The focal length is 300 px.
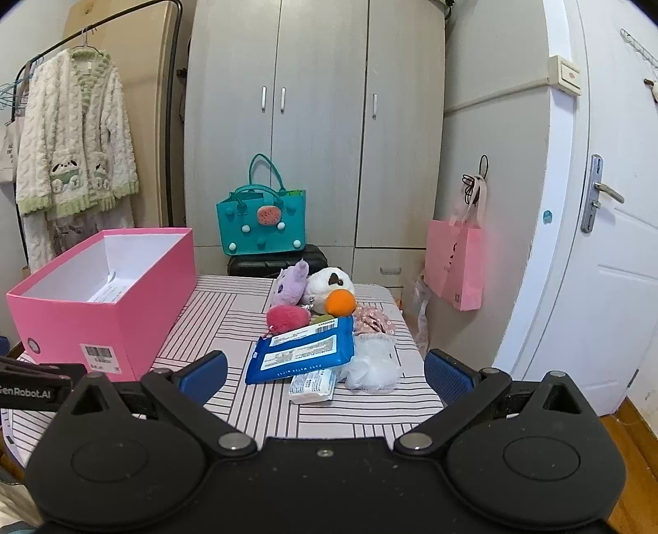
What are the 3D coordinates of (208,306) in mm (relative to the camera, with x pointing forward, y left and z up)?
(482, 191, -36)

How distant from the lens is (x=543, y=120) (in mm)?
539

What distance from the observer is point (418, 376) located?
36.1 cm

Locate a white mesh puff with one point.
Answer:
(374, 366)

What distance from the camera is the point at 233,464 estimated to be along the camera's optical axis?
0.05m

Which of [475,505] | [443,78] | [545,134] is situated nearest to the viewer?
[475,505]

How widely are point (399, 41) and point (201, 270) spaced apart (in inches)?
50.76

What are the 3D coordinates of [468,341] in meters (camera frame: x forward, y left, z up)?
(0.961, -0.495, -0.196)

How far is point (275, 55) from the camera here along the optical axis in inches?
36.33

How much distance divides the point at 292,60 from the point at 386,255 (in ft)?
3.01

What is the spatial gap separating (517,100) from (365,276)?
957mm

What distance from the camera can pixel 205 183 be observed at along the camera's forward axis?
109.7 cm

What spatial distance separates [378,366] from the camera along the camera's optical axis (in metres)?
0.32

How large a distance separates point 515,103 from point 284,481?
0.99 m

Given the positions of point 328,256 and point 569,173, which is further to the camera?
point 328,256

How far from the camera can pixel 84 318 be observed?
0.814 feet

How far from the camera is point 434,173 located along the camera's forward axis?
3.910ft

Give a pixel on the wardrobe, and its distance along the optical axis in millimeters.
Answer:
[317, 123], 1061 millimeters

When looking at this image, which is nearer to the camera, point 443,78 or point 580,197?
point 580,197
